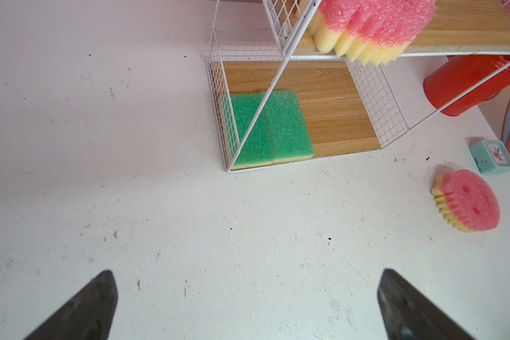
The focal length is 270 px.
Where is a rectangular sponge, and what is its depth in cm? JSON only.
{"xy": [280, 142], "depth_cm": 41.6}
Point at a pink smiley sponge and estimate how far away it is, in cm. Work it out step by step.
Position in the image: (465, 198)
Opposite edges: (440, 212), (493, 191)
Apparent span = sqrt((493 - 440)^2 + (212 - 191)^2) = 57 px
True span ≈ 10.1 cm
Depth = focal length * true span / apparent span = 270 * 10.1 / 57 = 47.8 cm
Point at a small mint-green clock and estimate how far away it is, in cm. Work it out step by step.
Position in the image: (489, 152)
Opposite edges: (477, 164), (506, 150)
Apparent span = sqrt((506 - 477)^2 + (164 - 150)^2) = 32 px
True span ≈ 6.5 cm
Depth = focal length * true span / apparent span = 270 * 6.5 / 32 = 54.8 cm
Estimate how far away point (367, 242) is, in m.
0.42
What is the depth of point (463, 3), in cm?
28.6
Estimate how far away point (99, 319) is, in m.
0.09
